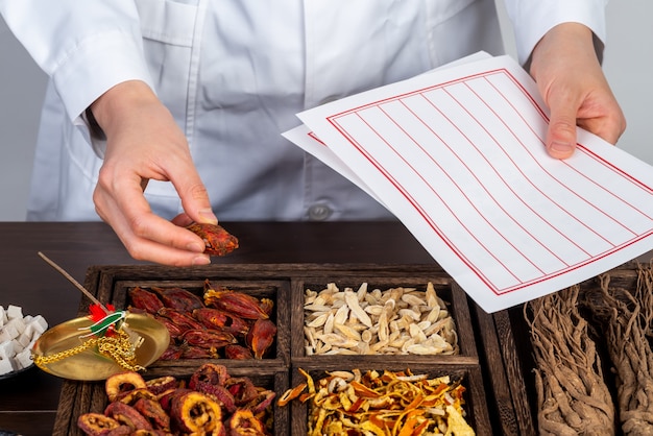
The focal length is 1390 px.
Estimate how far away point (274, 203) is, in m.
1.202
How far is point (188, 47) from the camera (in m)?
1.110
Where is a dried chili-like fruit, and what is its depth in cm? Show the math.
Pixel: (234, 301)
Opposite edges: (204, 291), (268, 316)
Span in pixels = √((268 - 204)² + (316 - 291)²) = 69 px
Physical span ≈ 4.8 cm
Depth = focal length × physical span / span in pixels = 1390 × 4.8 / 69 = 96.7 cm
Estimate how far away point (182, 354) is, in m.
0.944
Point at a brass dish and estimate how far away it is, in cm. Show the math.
Pixel: (92, 356)
Opposite edges: (33, 355), (169, 338)
Span in pixels = √((169 - 33)² + (355 - 338)²) = 137 px
Physical span ≈ 9.2 cm
Depth = focal length × physical span / span in pixels = 1390 × 9.2 / 137 = 93.3 cm
